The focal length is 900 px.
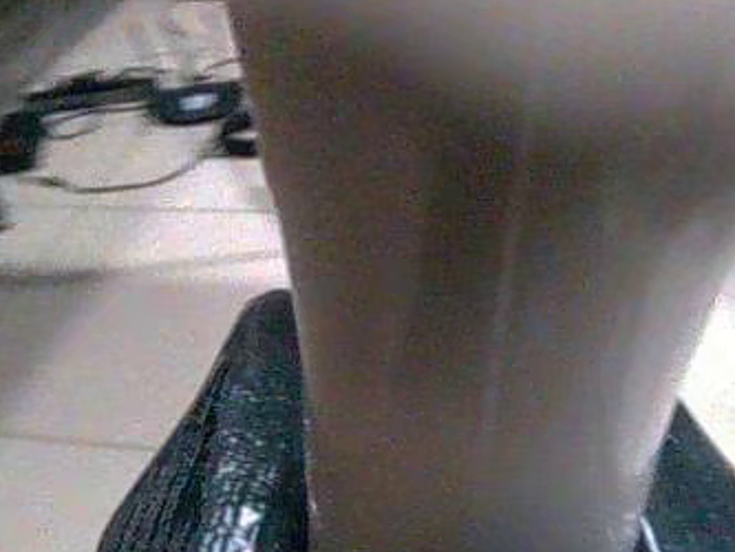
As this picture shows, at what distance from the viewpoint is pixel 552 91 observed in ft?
0.152

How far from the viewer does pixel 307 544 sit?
0.059 m

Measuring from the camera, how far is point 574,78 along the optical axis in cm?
4.6

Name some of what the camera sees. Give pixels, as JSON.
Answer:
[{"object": "broom", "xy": [510, 171]}]

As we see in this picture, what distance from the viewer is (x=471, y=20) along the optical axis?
0.046 meters

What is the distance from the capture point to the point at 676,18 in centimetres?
4.6

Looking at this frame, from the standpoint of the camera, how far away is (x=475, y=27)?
46 millimetres
